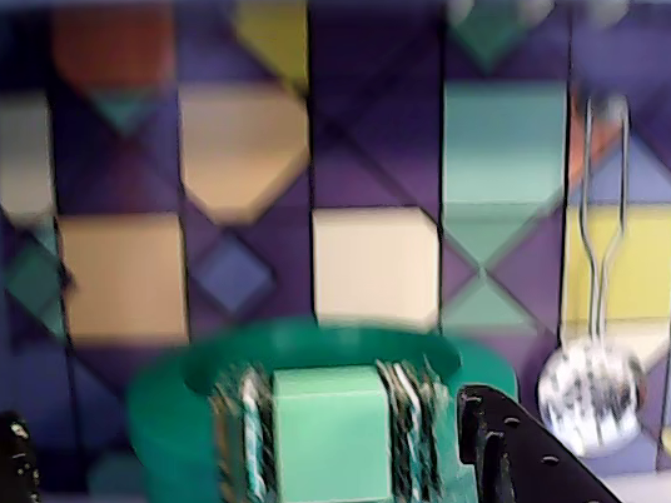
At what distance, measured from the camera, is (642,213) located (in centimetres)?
36.3

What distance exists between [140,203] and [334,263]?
0.09m

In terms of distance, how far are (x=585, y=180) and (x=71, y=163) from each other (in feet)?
0.73

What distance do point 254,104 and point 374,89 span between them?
51 millimetres

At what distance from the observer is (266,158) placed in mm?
348

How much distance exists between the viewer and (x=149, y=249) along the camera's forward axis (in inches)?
13.89

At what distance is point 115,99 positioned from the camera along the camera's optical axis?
34.1 centimetres

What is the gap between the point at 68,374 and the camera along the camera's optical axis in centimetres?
36.3

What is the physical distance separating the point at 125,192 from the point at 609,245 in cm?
21.4

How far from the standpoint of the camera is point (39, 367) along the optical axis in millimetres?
362

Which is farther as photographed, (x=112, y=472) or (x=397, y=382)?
(x=112, y=472)

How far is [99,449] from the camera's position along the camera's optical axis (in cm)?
36.9

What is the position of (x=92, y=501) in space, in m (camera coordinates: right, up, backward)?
(-0.111, -0.113, -0.370)

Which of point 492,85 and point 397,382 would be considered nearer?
point 397,382

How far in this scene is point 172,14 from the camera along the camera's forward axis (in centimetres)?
33.5

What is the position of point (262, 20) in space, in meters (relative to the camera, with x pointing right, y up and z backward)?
(-0.030, 0.095, -0.338)

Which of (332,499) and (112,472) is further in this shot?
(112,472)

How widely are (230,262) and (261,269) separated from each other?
0.01 m

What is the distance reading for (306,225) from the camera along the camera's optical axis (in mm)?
354

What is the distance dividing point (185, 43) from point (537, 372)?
0.699 feet

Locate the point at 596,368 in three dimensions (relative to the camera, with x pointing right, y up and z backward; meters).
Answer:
(0.116, -0.052, -0.357)
